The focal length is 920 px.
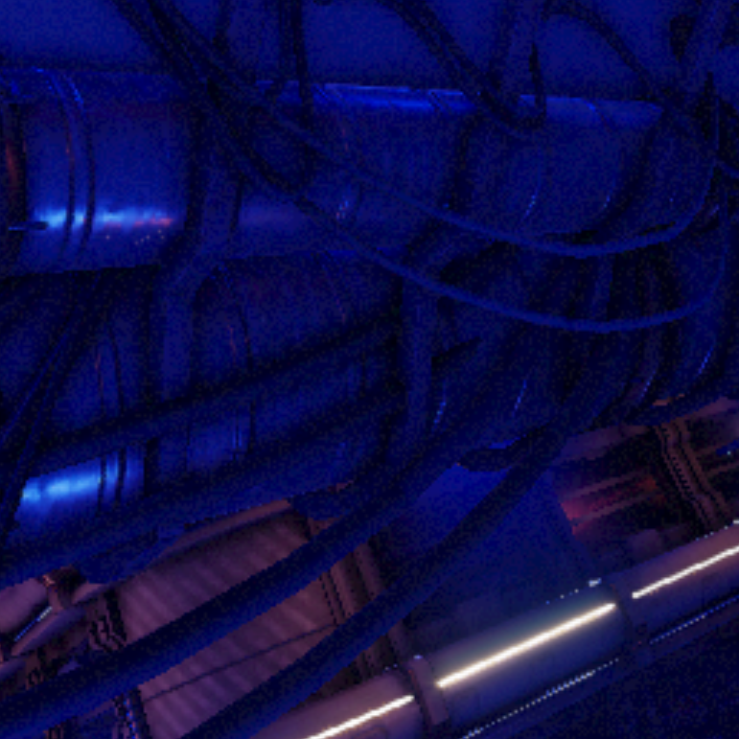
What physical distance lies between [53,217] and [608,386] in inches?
175

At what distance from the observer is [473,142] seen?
4531mm

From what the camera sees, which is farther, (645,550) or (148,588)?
(645,550)

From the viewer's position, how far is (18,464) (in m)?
3.50

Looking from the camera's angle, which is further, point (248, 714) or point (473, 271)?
point (473, 271)

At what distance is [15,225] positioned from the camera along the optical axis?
3.38 m

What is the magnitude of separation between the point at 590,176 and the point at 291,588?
2.95 meters

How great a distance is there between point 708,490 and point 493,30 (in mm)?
19786

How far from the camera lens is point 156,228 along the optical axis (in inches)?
150

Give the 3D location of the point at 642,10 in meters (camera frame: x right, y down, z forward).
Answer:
(1.67, -2.22, 5.44)

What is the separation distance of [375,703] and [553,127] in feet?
39.7

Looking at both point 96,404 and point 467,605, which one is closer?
point 96,404

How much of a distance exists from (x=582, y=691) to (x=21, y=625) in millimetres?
11721

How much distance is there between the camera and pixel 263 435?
16.0 ft

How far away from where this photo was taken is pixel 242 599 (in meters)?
3.86

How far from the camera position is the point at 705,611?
2046 centimetres

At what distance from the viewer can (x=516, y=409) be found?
20.3ft

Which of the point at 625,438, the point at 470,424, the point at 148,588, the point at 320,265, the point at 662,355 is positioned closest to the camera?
the point at 470,424

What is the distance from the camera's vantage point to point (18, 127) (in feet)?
10.9

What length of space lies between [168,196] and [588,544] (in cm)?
1835

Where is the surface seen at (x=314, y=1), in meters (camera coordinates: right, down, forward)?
(-0.27, -1.79, 4.25)

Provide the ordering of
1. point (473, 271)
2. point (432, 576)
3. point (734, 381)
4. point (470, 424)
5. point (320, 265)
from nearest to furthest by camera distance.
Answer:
1. point (432, 576)
2. point (470, 424)
3. point (320, 265)
4. point (473, 271)
5. point (734, 381)

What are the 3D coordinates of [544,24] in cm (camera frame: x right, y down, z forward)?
(102, -203, 519)
